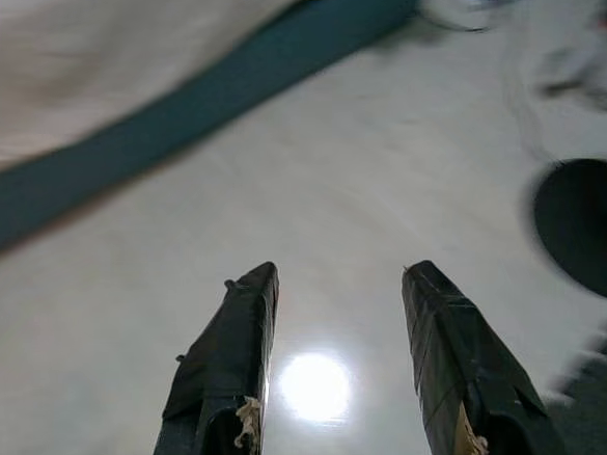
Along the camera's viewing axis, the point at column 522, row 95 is 108.6 cm out.
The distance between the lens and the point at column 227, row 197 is 93.4 cm.
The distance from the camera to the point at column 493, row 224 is 91.2 cm.
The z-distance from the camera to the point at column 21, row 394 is 80.9 cm.
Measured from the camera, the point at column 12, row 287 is 86.3 cm away.
